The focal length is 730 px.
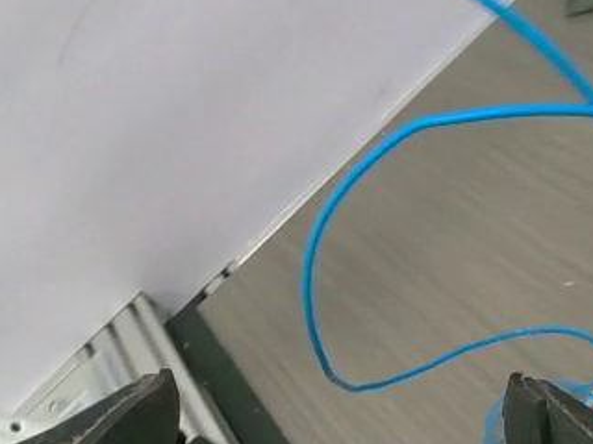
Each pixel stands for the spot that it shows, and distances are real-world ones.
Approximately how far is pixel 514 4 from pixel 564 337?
366 millimetres

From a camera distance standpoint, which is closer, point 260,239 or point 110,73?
point 110,73

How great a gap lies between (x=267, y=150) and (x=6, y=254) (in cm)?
25.6

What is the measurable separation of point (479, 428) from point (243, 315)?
0.257 meters

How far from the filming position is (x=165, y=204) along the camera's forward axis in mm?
704

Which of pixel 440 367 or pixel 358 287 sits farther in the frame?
pixel 358 287

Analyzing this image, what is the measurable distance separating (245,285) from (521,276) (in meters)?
0.261

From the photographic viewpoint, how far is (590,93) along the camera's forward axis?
530 millimetres

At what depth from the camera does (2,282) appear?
670mm

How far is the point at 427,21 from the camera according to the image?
0.737 metres

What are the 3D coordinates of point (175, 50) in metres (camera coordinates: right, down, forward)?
(-0.101, -0.143, 0.647)

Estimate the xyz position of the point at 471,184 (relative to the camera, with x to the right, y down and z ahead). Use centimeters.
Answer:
(13.9, -3.0, 57.3)

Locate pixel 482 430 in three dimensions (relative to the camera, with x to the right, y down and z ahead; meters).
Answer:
(0.117, 0.131, 0.437)

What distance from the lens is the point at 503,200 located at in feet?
1.787

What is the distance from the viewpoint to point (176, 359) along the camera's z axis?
0.643 meters

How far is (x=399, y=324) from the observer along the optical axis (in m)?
0.528

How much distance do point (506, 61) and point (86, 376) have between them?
48.9 cm

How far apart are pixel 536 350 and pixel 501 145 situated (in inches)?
7.65

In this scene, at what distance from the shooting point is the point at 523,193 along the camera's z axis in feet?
1.764

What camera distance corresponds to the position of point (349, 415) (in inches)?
19.81

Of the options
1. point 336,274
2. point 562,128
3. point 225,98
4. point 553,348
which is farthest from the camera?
point 225,98

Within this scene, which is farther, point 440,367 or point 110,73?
point 110,73

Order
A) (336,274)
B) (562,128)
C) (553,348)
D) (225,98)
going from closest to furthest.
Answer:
(553,348) < (562,128) < (336,274) < (225,98)
